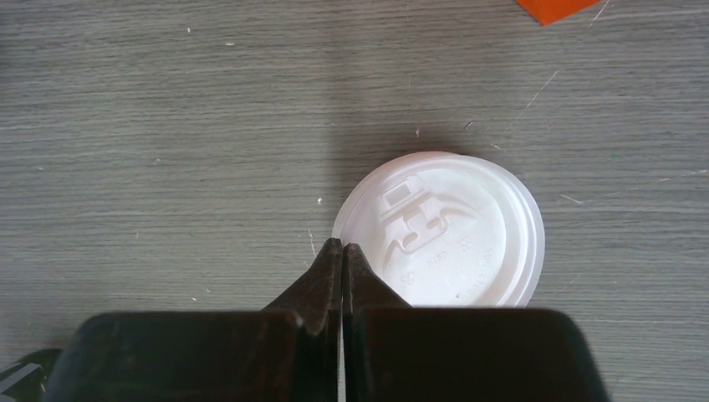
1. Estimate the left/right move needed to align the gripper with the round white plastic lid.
4.3 centimetres to the right.
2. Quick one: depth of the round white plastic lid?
16.0 centimetres.
